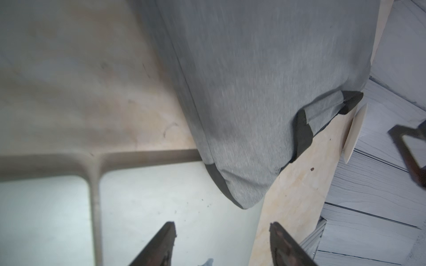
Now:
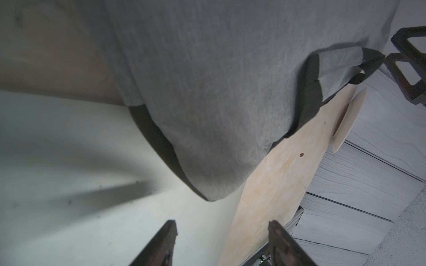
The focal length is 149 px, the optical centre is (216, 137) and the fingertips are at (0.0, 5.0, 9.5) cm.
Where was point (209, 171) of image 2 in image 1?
[244, 191]
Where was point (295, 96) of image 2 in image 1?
[292, 136]
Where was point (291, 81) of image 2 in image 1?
[287, 128]
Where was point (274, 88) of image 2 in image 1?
[276, 136]
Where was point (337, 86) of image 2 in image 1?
[328, 118]
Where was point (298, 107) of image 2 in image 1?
[295, 143]
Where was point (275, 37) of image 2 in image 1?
[273, 113]
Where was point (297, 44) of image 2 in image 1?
[287, 110]
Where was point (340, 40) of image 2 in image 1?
[321, 92]
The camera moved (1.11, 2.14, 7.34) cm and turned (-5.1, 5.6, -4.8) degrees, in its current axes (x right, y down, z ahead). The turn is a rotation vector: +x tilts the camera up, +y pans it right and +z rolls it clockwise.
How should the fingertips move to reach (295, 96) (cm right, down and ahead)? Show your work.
In image 1: (292, 136)
Lens distortion: small, but non-square pixels can throw off triangulation
Depth ≈ 12.9 cm
Right of the camera ≈ 6.9 cm
Down from the camera ≈ -3.3 cm
From the fingertips = (right, down, depth) − fingertips = (6.9, -3.3, 12.9) − (0.0, 5.0, 9.5) = (6.9, -8.3, 3.4) cm
Between the fingers? no
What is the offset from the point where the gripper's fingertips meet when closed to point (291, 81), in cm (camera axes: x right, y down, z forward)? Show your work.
In image 1: (287, 128)
Lens distortion: small
With the camera's turn undone = (287, 128) rotated by (5.1, -5.6, 4.8) degrees = (271, 120)
Parallax in y = 120 − 81 = 39 px
Pixels from centre = 120 − 137 = -17 px
Depth = (focal length × move down − pixels from centre × move ahead) ÷ parallax = (149 × 2.14 − (-17) × 7.34) ÷ 39 = (318.86 − (-124.78)) ÷ 39 = 443.64 ÷ 39 = 11.4 cm
Right of the camera ≈ 5.7 cm
Down from the camera ≈ -4.0 cm
From the fingertips = (right, down, depth) − fingertips = (5.7, -4.0, 11.4) − (0.0, 5.0, 9.5) = (5.7, -9.0, 1.9) cm
Between the fingers? no
